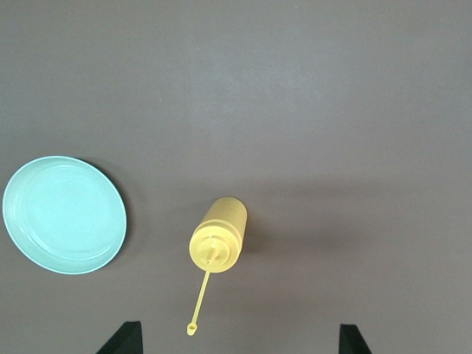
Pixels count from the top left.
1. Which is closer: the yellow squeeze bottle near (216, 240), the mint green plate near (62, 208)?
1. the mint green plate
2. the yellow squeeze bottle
2
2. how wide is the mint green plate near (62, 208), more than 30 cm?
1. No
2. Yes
1
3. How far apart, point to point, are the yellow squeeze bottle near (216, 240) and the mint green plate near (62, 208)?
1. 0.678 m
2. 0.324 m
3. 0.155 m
2
